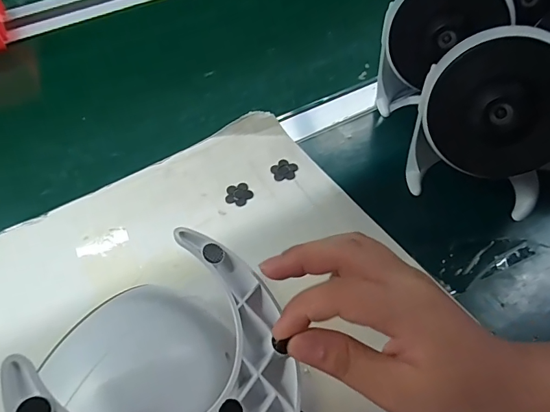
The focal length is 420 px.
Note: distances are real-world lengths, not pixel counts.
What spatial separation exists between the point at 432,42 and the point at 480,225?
177mm

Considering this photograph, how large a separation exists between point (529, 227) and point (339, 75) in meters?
0.283

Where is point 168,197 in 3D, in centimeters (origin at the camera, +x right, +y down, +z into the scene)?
(-10.2, -0.8, 40.1)

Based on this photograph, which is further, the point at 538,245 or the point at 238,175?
the point at 238,175

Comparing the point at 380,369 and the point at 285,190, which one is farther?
the point at 285,190

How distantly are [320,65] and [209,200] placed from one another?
0.259 metres

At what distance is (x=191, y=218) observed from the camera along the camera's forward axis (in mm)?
384

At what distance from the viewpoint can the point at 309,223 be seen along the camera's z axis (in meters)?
0.372

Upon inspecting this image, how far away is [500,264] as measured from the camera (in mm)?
332

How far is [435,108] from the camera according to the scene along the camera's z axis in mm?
336

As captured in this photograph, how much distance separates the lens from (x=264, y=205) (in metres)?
0.390

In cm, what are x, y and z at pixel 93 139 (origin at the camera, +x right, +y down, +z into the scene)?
(-20.5, -7.5, 47.3)

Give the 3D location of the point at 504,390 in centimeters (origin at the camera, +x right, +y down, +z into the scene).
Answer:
(10.3, 8.3, 18.8)

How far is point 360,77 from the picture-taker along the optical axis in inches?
20.35

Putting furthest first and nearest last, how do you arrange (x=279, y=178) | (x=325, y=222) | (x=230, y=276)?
1. (x=279, y=178)
2. (x=325, y=222)
3. (x=230, y=276)

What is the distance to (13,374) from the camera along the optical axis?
0.146 metres

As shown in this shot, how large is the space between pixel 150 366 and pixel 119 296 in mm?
43

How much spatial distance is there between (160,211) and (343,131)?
207 mm

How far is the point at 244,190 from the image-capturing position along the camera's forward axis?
40.3cm

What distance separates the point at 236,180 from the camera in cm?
41.0

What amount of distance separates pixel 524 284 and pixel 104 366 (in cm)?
30.0

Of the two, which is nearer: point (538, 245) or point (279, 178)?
point (538, 245)

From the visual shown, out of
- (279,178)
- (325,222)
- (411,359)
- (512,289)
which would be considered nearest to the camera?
(411,359)
